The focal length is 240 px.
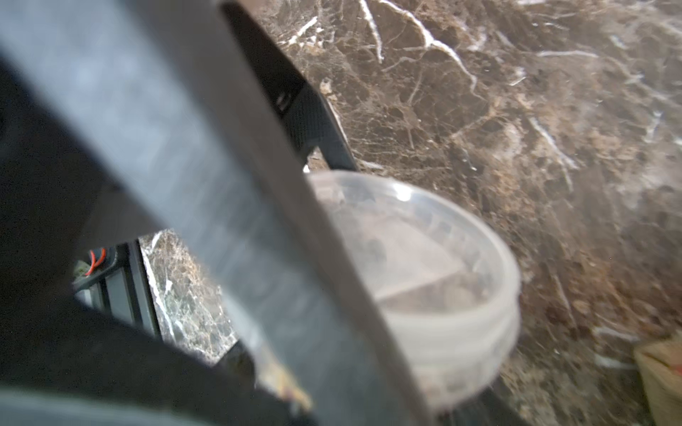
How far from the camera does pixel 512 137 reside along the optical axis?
7.42 inches

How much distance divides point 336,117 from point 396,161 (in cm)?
6.9

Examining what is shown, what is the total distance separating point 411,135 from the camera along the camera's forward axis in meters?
0.20

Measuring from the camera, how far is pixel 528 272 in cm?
16.8

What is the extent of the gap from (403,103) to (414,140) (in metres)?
0.04

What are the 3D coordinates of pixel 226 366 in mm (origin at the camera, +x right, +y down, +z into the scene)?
(-36, 46, 75)

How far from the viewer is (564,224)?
0.17 meters

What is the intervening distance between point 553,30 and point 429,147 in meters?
0.14

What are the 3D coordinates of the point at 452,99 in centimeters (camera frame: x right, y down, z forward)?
(9.6, -8.9, 20.4)

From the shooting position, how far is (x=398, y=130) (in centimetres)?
20.8

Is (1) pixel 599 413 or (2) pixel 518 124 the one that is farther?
(2) pixel 518 124

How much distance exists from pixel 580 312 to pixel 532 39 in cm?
20.3

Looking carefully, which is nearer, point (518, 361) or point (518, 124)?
point (518, 361)

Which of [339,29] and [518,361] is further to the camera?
[339,29]

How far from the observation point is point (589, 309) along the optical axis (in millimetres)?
157

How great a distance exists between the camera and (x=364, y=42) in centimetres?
23.2

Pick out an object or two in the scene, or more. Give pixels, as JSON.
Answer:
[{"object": "jar", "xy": [425, 266]}]

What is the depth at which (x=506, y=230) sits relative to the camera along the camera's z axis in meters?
0.18
